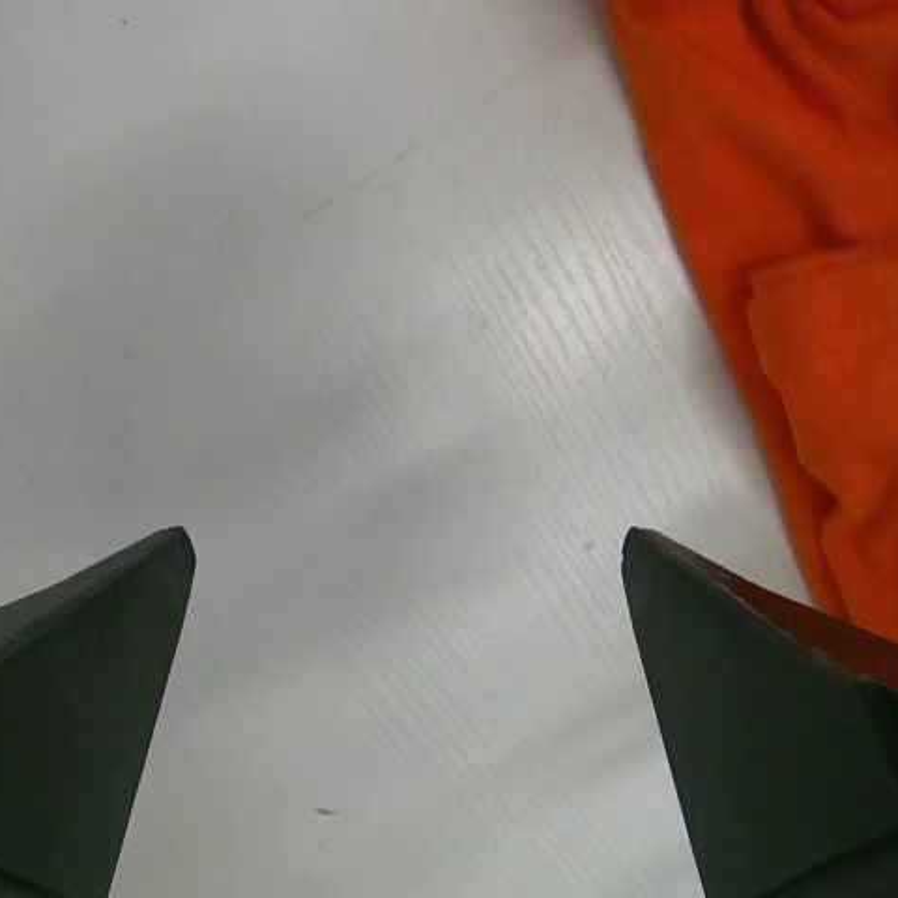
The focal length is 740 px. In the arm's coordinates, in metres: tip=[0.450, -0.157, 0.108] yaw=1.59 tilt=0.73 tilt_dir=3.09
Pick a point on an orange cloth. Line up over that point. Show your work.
Orange cloth: pixel (825, 135)
Spot straight below the gripper: (390, 468)
Offset right in the image ≈ 0.134 m
Offset up in the image ≈ 0.103 m
Image right, in the arm's axes = (cos(yaw), sin(yaw)) = (cos(1.59), sin(1.59)) = (-0.019, 1.000)
Image up, in the arm's axes = (-sin(yaw), cos(yaw)) = (-1.000, -0.019)
Move = offset right * image right + offset up * image up = 0.134 * (-0.019, 1.000) + 0.103 * (-1.000, -0.019) = (-0.106, 0.132) m
Target = tip + move = (0.450, -0.157) + (-0.106, 0.132) = (0.344, -0.025) m
Length of the move = sqrt((-0.106)^2 + 0.132^2) = 0.169 m
Already lined up (within 0.02 m)? 0.169 >= 0.02, so no
